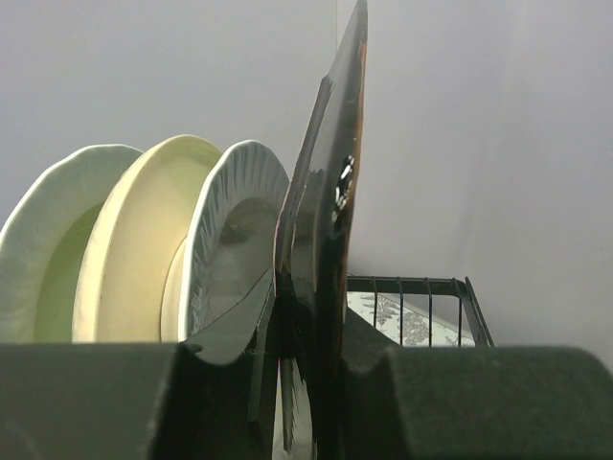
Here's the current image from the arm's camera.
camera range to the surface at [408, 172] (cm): 56.6
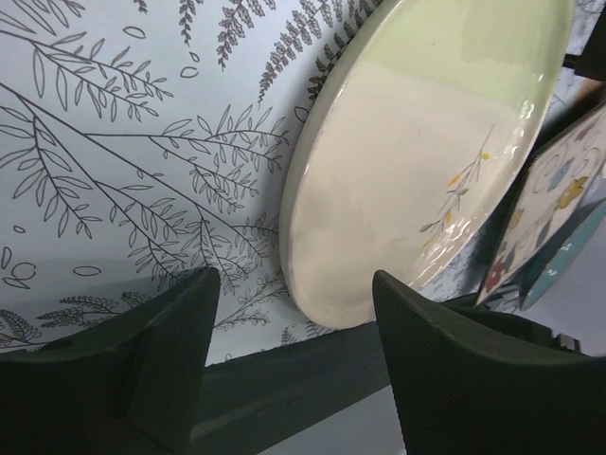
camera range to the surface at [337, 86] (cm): 12.8
